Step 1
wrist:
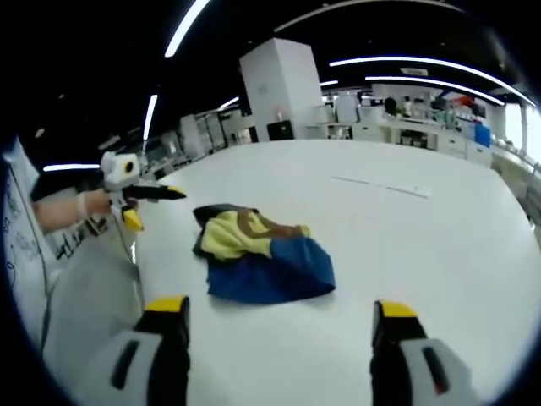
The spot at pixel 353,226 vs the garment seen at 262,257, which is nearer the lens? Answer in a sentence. I'd say the garment seen at 262,257.
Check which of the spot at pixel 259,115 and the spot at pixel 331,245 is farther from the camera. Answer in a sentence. The spot at pixel 259,115 lies farther out.
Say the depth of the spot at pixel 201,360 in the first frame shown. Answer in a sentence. The spot at pixel 201,360 in the first frame shown sits about 15.0 cm away.
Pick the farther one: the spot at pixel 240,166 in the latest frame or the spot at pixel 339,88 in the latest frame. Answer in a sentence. The farther one is the spot at pixel 339,88 in the latest frame.
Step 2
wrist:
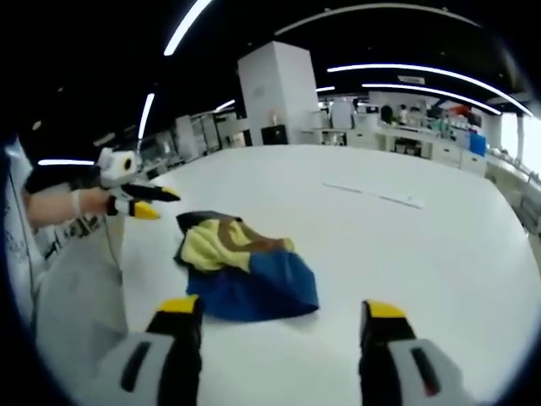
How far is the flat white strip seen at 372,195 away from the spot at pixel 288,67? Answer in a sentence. That's roughly 284.5 cm.
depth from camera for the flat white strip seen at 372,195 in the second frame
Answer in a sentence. I'd say 40.8 cm.
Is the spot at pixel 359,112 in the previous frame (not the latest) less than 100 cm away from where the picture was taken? no
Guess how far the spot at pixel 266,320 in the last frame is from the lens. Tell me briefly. 18.9 cm, roughly.
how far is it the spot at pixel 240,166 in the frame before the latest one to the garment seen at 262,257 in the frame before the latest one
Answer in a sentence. I get 73.5 cm.
